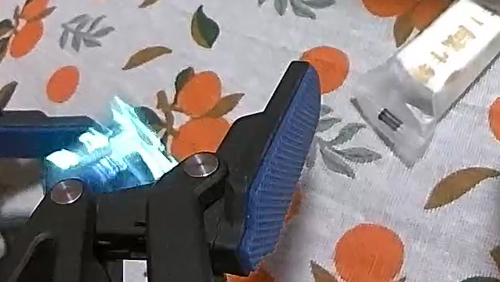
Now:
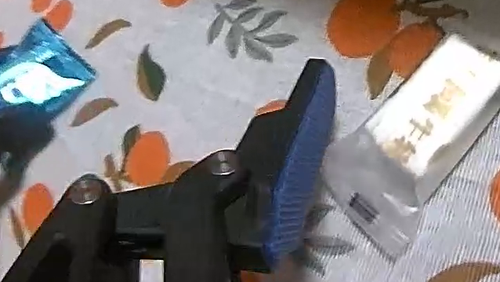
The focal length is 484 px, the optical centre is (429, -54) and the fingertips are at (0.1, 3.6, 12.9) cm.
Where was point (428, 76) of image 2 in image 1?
[444, 25]
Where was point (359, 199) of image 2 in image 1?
[386, 113]
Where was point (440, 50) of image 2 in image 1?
[452, 9]
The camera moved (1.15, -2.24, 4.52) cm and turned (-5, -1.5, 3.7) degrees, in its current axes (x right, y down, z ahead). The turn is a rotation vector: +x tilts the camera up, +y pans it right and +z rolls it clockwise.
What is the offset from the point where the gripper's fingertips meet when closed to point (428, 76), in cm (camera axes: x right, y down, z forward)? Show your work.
In image 1: (444, 25)
Lens distortion: small
Corrected for the turn = (444, 25) rotated by (5, 1.5, -3.7) degrees = (460, -19)
Disparity in y = -19 - 76 = -95 px
Pixels from centre = -19 - (-54) = 35 px
Depth = (focal length * move down - pixels from centre * move ahead) / disparity = (484 * (-2.24) - 35 * 4.52) / (-95) = (-1084.16 - 158.2) / (-95) = -1242.36 / (-95) = 13.1 cm
Right of the camera = (x - centre x) * depth / focal length = (428 - 429) * 13.1 / 484 = 0.0 cm
Down from the camera = (y - centre y) * depth / focal length = (76 - (-54)) * 13.1 / 484 = 3.5 cm
From the fingertips = (right, down, depth) - fingertips = (0.0, 3.5, 13.1) - (0.1, 3.6, 12.9) = (-0.1, -0.1, 0.2) cm
Between the fingers? yes
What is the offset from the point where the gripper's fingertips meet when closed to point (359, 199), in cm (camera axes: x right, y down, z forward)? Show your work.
In image 1: (386, 113)
Lens distortion: too large to triangulate
Depth by eye ≈ 11.7 cm
Right of the camera ≈ -1.9 cm
Down from the camera ≈ 6.8 cm
From the fingertips = (right, down, depth) - fingertips = (-1.9, 6.8, 11.7) - (0.1, 3.6, 12.9) = (-2.0, 3.2, -1.2) cm
Between the fingers? no
